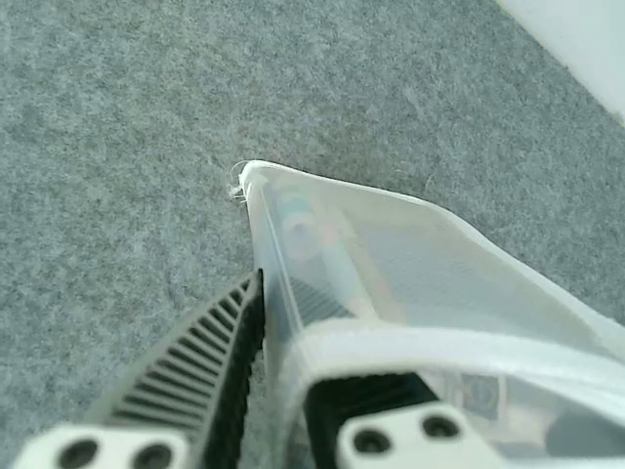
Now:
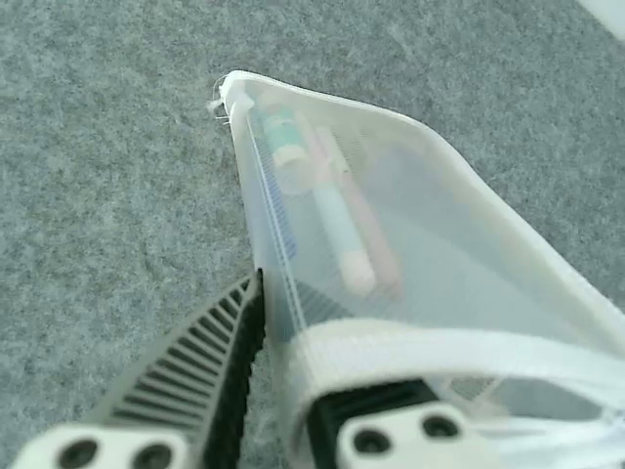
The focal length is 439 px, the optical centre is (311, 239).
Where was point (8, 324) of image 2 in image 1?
[34, 342]
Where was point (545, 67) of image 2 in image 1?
[542, 134]
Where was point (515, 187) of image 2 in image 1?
[512, 241]
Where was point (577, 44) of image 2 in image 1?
[572, 115]
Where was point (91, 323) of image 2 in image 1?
[112, 346]
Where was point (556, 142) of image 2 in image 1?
[550, 202]
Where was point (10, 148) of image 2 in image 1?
[53, 176]
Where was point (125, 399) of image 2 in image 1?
on the gripper
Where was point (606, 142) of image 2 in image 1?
[597, 205]
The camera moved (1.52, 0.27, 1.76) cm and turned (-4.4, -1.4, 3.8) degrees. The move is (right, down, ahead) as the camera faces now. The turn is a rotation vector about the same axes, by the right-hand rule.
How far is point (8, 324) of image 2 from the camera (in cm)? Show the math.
Match in image 1: (34, 342)
Lens distortion: small
Corrected for the turn = (34, 342) rotated by (4.4, 1.4, -3.8) degrees = (59, 323)
Parallax in x = 59 - 8 = 51 px
Pixels from centre = 59 - 311 = -252 px
Depth = (focal length * move right - pixels from centre * move ahead) / parallax = (439 * 1.52 - (-252) * 1.76) / 51 = (667.28 - (-443.52)) / 51 = 1110.8 / 51 = 21.8 cm
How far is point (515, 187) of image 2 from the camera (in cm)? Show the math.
Match in image 1: (512, 241)
Lens distortion: small
Corrected for the turn = (512, 241) rotated by (4.4, 1.4, -3.8) degrees = (524, 193)
Parallax in x = 524 - 515 = 9 px, too small to triangulate
Depth by eye ~ 30.9 cm
